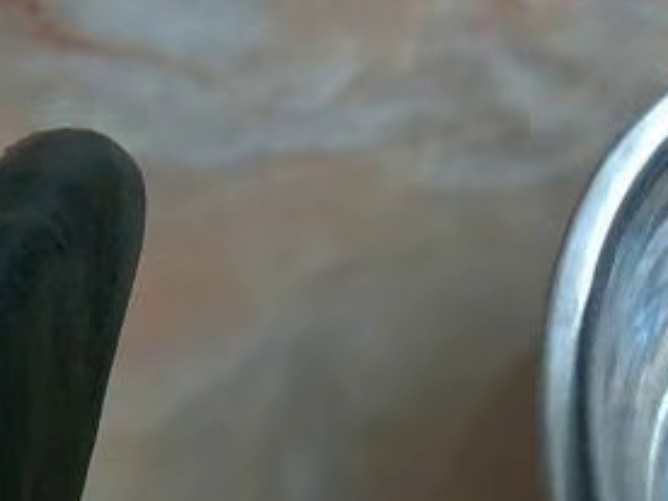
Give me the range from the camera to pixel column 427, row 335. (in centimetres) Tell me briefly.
It's about 17.4 centimeters away.

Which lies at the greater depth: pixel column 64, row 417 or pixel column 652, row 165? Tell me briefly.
Looks like pixel column 652, row 165.

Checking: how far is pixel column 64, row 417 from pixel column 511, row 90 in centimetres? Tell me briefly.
Just about 14.2 centimeters.

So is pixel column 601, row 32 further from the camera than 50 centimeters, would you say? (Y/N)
N

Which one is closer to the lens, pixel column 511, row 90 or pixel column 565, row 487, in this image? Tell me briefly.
That's pixel column 565, row 487.

